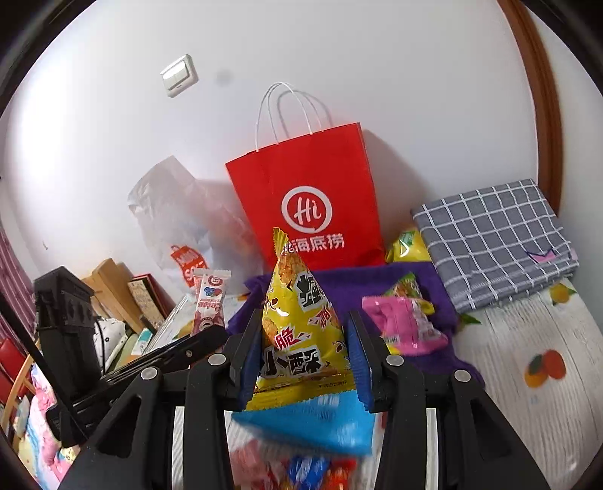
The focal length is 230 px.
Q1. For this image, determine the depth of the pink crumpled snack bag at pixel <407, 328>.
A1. 23.9 centimetres.

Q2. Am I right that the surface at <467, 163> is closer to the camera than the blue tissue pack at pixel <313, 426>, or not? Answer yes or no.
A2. No.

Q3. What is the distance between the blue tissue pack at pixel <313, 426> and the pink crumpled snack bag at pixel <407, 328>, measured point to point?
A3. 14.8 centimetres.

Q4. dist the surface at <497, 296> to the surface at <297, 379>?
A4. 31.8 centimetres.

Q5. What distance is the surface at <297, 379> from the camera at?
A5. 9.5 centimetres.

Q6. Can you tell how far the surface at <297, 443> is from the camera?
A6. 18.8 centimetres.

